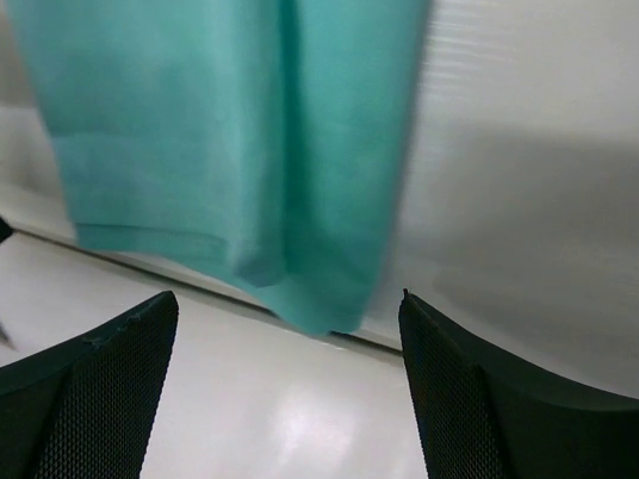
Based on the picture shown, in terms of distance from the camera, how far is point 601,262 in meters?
0.140

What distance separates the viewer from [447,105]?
13.7 cm

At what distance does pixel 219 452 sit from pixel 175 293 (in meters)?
0.124

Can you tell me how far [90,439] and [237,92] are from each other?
0.342 feet

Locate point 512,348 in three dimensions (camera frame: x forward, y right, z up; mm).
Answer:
(168, 69, -39)

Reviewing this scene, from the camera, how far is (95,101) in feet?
0.641

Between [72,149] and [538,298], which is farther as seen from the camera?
[72,149]

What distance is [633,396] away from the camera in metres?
0.156

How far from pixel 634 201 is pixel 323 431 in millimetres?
170

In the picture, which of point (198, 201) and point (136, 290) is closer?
point (198, 201)

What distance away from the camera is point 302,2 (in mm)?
140

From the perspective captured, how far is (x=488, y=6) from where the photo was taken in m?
0.121

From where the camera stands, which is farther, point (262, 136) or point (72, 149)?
point (72, 149)

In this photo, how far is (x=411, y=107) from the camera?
142mm

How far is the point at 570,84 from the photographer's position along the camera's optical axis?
0.122m

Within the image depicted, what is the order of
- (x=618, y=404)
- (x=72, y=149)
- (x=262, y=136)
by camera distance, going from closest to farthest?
(x=618, y=404)
(x=262, y=136)
(x=72, y=149)

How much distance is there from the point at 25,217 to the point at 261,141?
0.195 m

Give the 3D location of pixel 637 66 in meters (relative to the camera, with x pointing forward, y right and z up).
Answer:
(0.114, 0.077, 0.042)

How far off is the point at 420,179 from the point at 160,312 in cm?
9.0

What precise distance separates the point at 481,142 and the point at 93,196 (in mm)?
177

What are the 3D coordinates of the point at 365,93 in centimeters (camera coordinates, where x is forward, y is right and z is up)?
(14.5, 1.4, 4.5)

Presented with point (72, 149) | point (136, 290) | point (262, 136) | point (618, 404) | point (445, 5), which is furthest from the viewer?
point (136, 290)

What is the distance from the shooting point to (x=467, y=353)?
0.096 meters
